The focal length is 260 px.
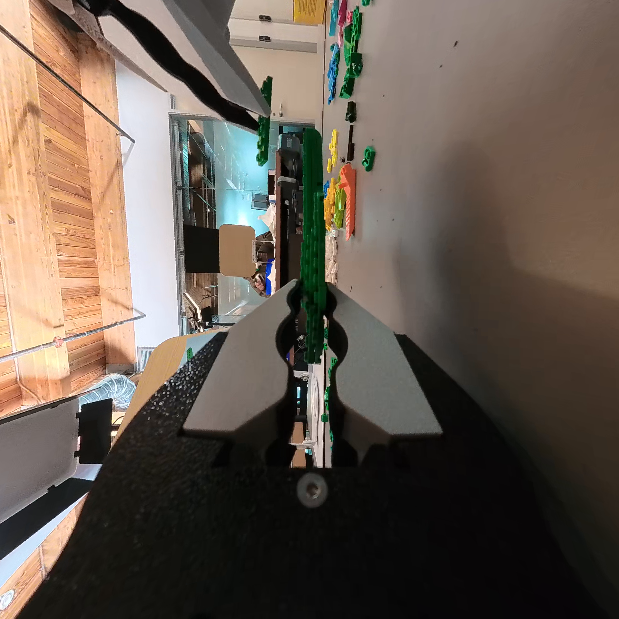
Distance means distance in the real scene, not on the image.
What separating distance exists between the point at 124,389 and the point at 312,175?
3664 mm

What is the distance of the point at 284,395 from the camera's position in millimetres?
72

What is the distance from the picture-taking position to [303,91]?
12.164 feet

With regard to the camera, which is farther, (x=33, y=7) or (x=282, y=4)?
(x=282, y=4)

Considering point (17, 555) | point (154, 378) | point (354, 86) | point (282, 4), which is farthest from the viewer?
point (282, 4)

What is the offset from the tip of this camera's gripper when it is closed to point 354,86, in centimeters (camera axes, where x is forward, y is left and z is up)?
(11.0, -4.5, 21.0)

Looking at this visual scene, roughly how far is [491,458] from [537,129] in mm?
82

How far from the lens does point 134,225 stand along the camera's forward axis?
145.13 inches

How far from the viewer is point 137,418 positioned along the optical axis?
0.216 feet

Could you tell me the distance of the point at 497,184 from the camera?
7.9 centimetres

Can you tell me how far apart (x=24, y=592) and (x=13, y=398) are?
81.42 inches

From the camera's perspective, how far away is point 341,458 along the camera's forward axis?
0.813ft

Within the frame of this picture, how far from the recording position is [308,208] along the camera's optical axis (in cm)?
14.4

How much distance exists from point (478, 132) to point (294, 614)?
130mm

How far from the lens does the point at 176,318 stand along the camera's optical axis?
3.92m

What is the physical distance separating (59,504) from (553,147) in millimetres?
945

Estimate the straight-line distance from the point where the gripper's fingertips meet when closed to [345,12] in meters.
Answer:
0.37

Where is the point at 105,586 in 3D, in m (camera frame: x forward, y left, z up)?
(0.039, 0.030, -0.041)

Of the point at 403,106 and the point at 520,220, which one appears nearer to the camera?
the point at 520,220

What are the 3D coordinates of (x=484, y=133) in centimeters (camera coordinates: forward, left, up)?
(8.5, -5.7, 5.8)

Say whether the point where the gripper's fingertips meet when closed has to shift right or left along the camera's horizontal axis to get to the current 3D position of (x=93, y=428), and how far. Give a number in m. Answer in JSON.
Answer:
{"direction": "left", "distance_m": 0.586}

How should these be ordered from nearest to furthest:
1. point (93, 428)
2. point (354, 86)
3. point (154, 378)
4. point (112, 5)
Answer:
point (112, 5) < point (354, 86) < point (154, 378) < point (93, 428)

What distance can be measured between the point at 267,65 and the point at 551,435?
4988mm

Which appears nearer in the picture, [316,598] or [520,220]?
[316,598]

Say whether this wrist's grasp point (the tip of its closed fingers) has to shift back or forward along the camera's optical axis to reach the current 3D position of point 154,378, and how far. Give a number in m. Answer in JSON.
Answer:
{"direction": "forward", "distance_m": 0.391}

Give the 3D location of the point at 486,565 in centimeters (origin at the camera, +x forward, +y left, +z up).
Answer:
(4.1, -2.8, -4.0)

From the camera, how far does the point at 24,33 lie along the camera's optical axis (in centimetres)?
224.3
